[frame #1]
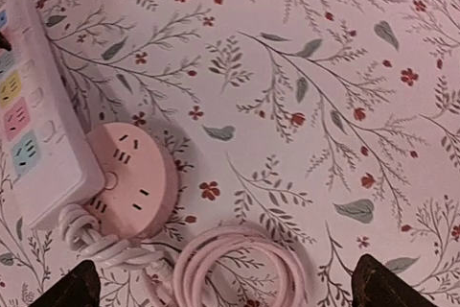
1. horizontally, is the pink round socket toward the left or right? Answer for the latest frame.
Left
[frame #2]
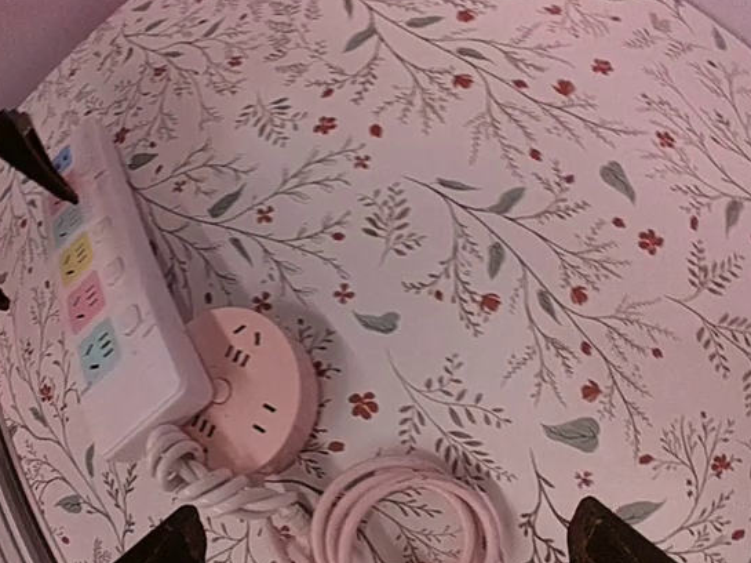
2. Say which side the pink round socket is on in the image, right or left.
Left
